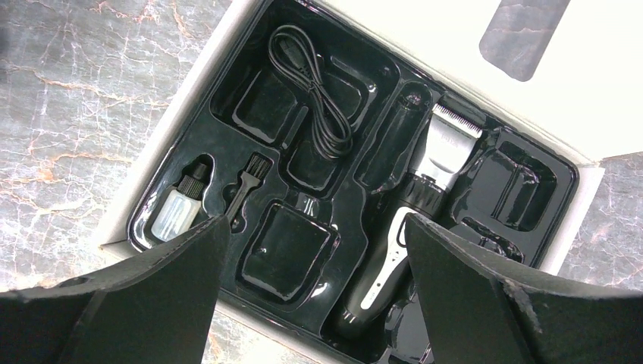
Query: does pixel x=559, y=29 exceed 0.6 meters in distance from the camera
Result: no
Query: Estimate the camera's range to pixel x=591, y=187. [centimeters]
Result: Its depth is about 22.5 centimeters.
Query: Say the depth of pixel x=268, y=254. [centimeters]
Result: Around 21.7 centimeters.
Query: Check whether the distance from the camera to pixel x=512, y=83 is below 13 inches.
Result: yes
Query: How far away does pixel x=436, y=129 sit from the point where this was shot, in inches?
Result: About 9.2 inches from the camera.
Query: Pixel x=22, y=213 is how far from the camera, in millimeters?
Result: Looks like 244 millimeters.
